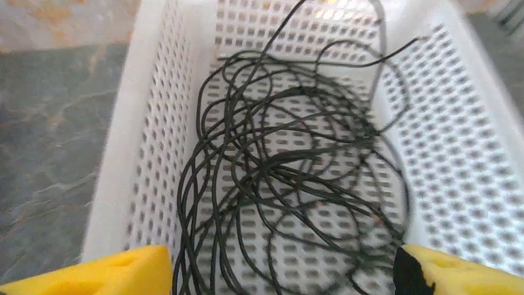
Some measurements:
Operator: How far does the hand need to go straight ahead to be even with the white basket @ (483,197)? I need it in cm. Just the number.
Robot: 13.5
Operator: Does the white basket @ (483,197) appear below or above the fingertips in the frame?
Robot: above
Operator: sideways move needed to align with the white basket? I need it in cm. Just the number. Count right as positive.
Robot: 14.7
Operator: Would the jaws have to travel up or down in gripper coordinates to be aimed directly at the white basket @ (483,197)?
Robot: down
